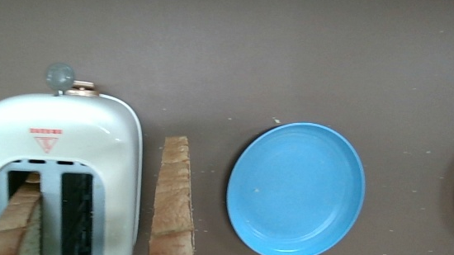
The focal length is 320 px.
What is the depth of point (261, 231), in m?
0.46
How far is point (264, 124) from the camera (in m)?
0.44
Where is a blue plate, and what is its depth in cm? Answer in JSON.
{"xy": [296, 183], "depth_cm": 45.6}
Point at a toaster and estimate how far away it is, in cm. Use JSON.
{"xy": [74, 135], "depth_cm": 24.9}
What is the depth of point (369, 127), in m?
0.46
